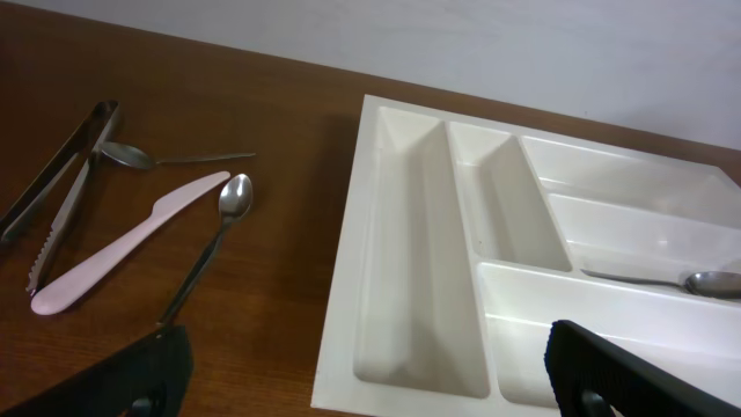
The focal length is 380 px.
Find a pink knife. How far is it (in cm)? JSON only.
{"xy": [71, 285], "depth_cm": 23.4}
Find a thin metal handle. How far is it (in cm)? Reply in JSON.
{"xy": [191, 279], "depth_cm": 26.1}
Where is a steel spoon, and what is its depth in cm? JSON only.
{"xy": [716, 284], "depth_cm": 34.3}
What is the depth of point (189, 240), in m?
0.28
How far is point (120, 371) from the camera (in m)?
0.07
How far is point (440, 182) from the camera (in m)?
0.36
